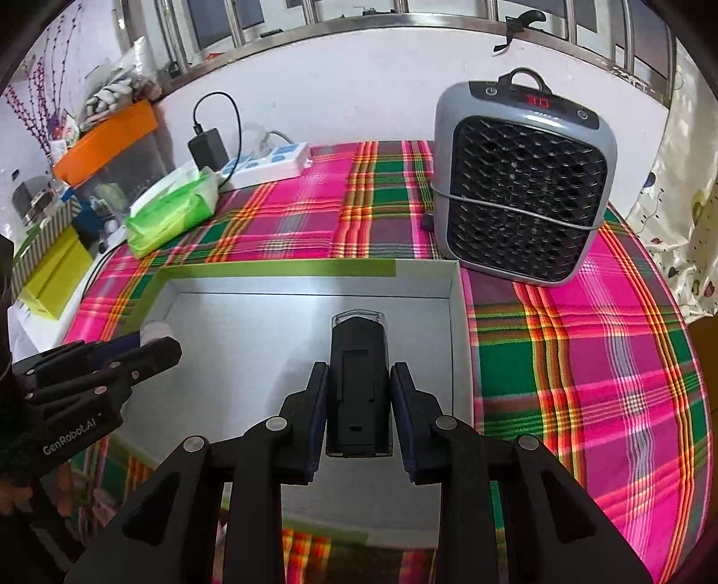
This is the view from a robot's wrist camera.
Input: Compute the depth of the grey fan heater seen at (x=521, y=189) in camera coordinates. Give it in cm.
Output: 12.5 centimetres
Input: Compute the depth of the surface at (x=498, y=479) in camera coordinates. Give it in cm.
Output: 6.1 centimetres
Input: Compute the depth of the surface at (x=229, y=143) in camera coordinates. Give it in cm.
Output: 43.8 centimetres
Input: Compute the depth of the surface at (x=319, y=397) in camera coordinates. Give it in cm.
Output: 9.2 centimetres
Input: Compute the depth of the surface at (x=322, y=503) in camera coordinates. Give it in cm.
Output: 11.2 centimetres
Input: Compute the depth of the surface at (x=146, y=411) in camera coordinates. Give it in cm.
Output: 15.1 centimetres
